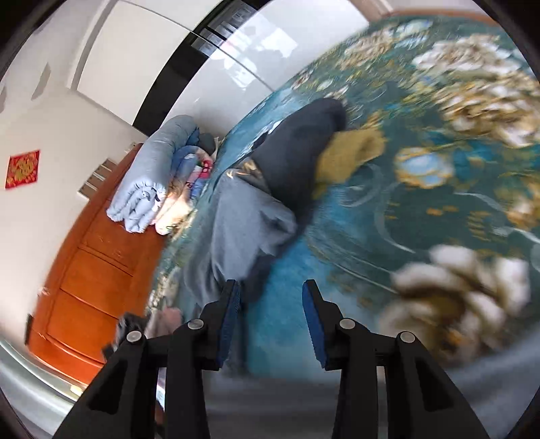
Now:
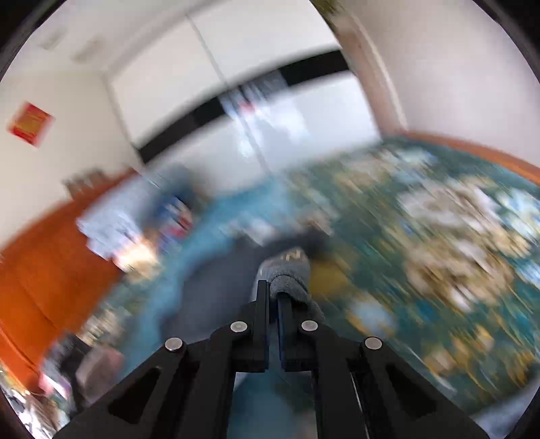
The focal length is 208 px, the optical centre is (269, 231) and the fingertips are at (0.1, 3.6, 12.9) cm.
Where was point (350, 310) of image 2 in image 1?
[400, 168]
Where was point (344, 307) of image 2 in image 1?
[393, 168]
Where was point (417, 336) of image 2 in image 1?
[486, 184]
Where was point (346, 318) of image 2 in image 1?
[398, 180]
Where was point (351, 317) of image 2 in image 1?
[403, 177]
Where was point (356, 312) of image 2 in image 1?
[407, 170]
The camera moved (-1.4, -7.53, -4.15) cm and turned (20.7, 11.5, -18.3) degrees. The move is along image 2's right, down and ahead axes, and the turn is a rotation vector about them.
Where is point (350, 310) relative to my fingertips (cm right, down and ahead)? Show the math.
In image 1: (400, 168)
Lens distortion: too large to triangulate
Depth ≈ 30.5 cm
Right of the camera ≈ 13.3 cm
Down from the camera ≈ 12.9 cm
From the fingertips = (right, down, depth) - fingertips = (13.3, 12.9, 30.5) - (0.1, 3.6, 12.9) = (13.2, 9.3, 17.6) cm
Between the fingers? no
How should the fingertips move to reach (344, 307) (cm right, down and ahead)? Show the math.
In image 1: (393, 168)
Lens distortion: too large to triangulate
Depth ≈ 31.4 cm
Right of the camera ≈ 12.7 cm
Down from the camera ≈ 12.7 cm
From the fingertips = (right, down, depth) - fingertips = (12.7, 12.7, 31.4) - (0.1, 3.6, 12.9) = (12.6, 9.1, 18.5) cm
Between the fingers? no
